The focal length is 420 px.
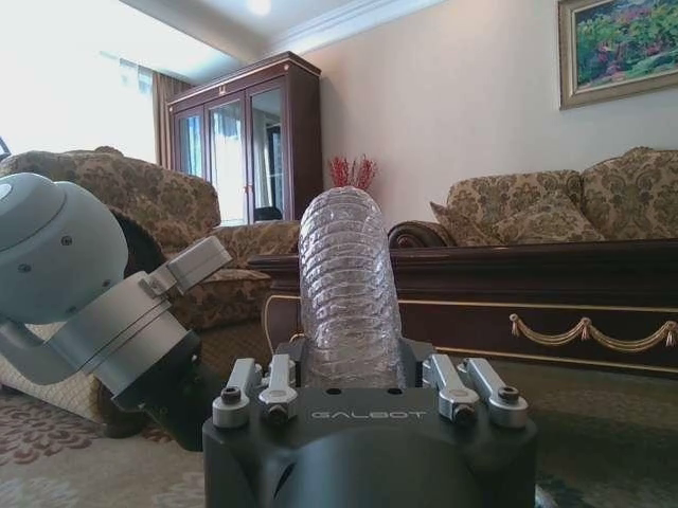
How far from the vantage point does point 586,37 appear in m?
2.428

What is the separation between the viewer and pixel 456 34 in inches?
112.90

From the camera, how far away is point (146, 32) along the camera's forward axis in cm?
322.7

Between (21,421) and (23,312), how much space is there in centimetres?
142.0

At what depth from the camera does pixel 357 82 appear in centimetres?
332.4

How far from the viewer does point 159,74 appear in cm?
389.9

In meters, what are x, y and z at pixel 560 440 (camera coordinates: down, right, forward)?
(0.481, 0.593, 1.072)

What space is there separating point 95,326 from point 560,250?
2.131 ft

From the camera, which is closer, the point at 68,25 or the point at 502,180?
the point at 502,180

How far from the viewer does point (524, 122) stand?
8.664 feet

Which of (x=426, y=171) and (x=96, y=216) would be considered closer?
(x=96, y=216)

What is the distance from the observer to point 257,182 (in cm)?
346.4

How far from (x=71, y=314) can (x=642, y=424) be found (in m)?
1.427

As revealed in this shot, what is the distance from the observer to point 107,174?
69.97 inches

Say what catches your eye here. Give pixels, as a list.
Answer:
- bottle (348, 287)

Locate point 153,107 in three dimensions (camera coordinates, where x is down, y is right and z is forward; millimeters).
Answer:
(-1395, -1684, 3857)

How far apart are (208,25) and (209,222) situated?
2190mm

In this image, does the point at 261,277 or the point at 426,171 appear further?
the point at 426,171
